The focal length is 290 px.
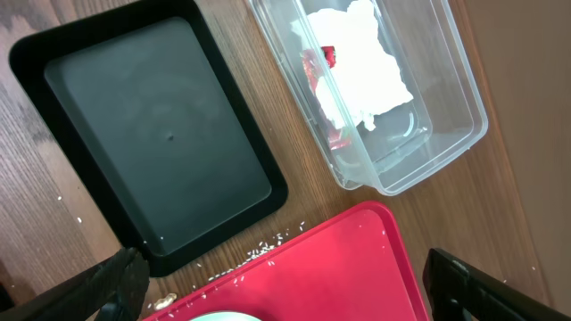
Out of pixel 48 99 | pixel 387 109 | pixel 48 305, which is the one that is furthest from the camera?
pixel 387 109

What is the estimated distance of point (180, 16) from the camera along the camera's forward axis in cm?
34.7

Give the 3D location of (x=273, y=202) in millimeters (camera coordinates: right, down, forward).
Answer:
(-17, 55, 385)

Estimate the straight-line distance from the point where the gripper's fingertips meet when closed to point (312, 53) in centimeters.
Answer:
26.6

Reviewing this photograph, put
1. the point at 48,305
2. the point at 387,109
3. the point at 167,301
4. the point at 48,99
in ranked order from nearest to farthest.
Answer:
1. the point at 48,305
2. the point at 48,99
3. the point at 167,301
4. the point at 387,109

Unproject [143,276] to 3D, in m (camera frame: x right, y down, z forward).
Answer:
(-0.047, 0.038, 0.094)

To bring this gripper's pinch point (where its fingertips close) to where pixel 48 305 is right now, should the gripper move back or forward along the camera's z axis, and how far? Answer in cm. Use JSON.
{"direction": "back", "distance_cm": 3.6}

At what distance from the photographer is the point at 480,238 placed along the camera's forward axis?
51.1 centimetres

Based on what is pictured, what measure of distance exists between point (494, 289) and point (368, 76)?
14.83 inches

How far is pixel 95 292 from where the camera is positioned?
72 millimetres

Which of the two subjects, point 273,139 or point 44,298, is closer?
point 44,298

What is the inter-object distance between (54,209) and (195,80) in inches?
8.24

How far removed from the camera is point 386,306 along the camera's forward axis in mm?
445

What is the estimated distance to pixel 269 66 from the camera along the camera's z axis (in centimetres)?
38.4

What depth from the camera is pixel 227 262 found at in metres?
0.369

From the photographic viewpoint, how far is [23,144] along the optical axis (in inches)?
11.78

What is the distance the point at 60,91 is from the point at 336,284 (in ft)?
1.379

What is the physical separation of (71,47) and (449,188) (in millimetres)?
562

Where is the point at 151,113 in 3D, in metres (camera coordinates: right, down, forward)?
(-0.158, -0.056, 0.338)

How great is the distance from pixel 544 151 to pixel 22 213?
0.729 m

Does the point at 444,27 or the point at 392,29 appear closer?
the point at 444,27

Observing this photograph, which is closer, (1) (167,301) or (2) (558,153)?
(1) (167,301)

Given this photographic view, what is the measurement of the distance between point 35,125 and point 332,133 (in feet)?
1.118

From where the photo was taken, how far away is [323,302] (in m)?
0.410

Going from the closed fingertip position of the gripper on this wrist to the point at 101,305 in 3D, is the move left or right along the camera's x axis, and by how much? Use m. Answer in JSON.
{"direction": "left", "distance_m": 0.047}

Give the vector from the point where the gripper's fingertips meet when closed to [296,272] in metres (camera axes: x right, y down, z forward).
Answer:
(0.016, 0.119, 0.302)

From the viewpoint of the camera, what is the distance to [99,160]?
12.67 inches
